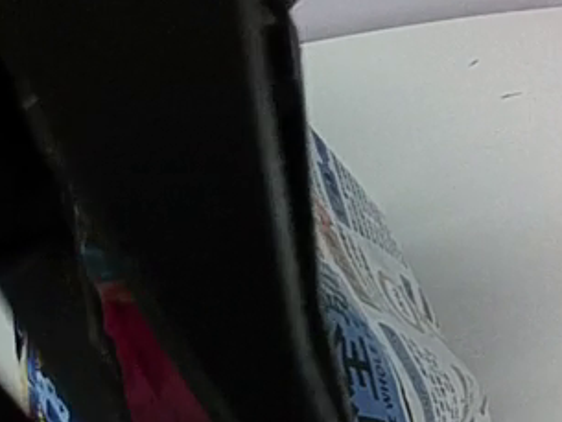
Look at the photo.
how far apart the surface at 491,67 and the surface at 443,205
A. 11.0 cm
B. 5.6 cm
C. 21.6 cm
C
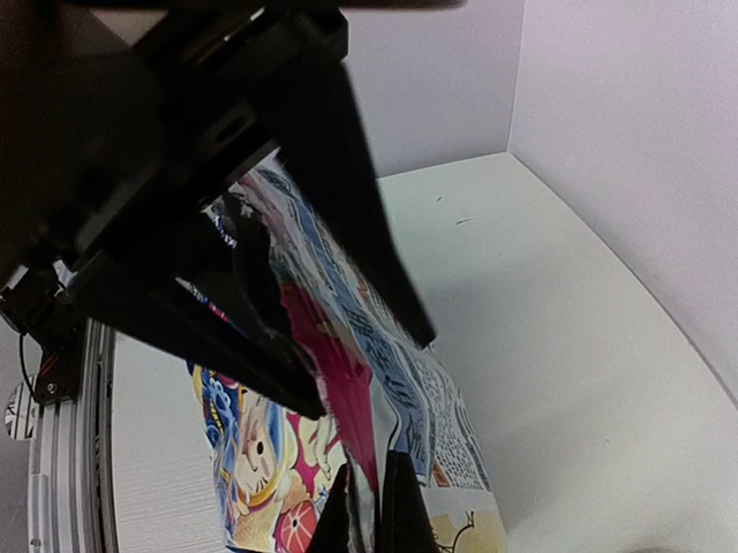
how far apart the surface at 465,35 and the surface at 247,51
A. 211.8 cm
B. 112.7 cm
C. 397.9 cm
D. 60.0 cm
D
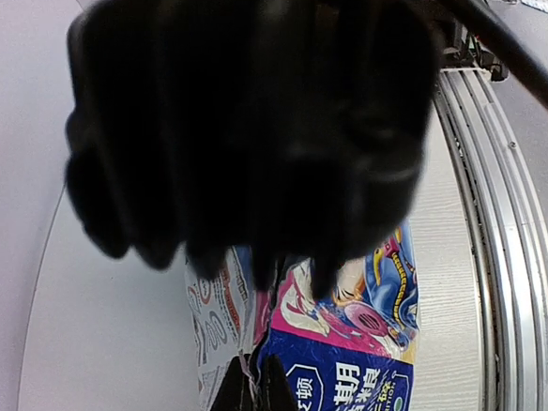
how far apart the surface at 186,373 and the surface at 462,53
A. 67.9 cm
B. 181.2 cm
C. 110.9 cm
A
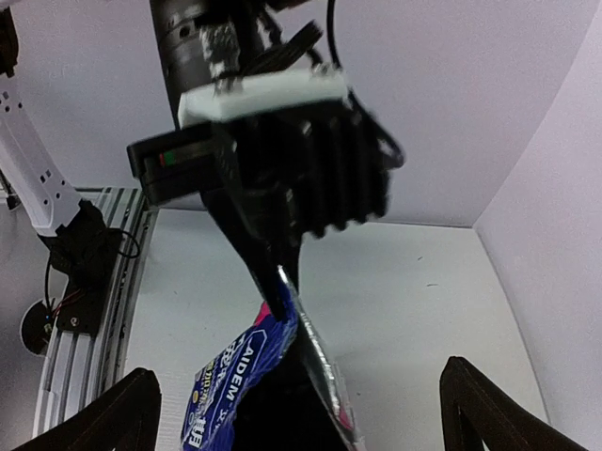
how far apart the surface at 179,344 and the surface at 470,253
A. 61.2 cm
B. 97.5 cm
A
